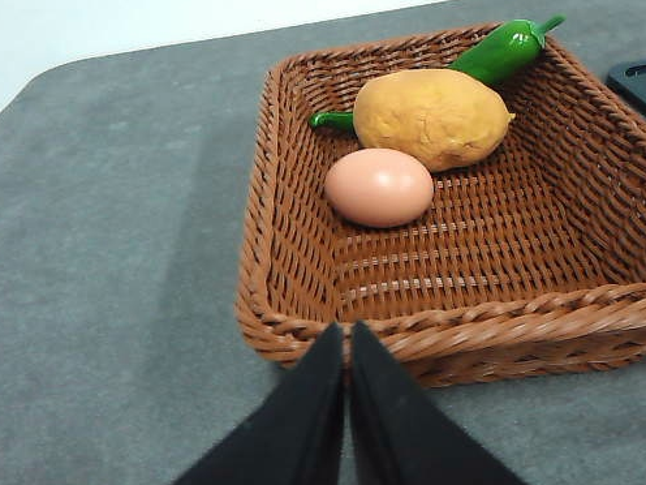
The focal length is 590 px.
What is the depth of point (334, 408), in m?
0.100
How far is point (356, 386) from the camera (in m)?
0.107
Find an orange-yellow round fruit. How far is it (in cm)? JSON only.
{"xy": [430, 117], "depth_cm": 33.4}
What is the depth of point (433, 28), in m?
0.639
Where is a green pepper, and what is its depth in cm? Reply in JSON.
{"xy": [500, 47], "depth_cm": 38.1}
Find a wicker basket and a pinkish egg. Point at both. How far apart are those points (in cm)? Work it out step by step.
Wicker basket: pixel (311, 275), depth: about 28.0 cm
Pinkish egg: pixel (379, 185), depth: about 30.7 cm
Offset across the image: about 5.5 cm
Depth offset = 30.7 - 28.0 = 2.7 cm
Distance = sqrt(offset across the image^2 + depth offset^2) = sqrt(5.5^2 + 2.7^2) = 6.1 cm
